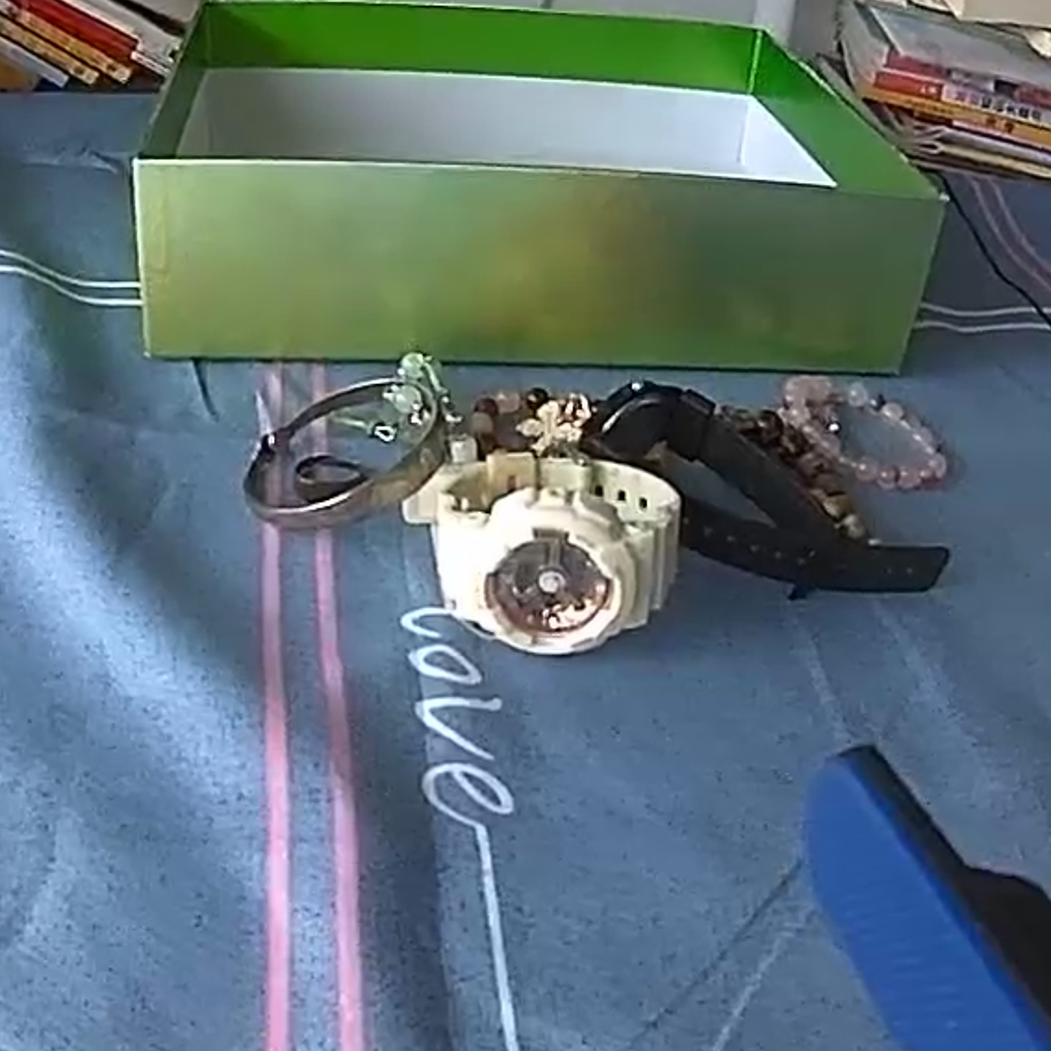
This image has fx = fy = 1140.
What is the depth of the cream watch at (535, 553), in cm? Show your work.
True size ~ 6.0 cm
Endpoints: (433, 546), (675, 564)
Apparent size = sqrt((675 - 433)**2 + (564 - 546)**2) = 243 px
Distance from the camera = focal length * true size / apparent size = 1140 * 6.0 / 243 = 28.1 cm
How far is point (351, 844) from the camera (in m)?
0.229
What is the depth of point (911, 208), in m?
0.350
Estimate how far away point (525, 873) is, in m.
0.225
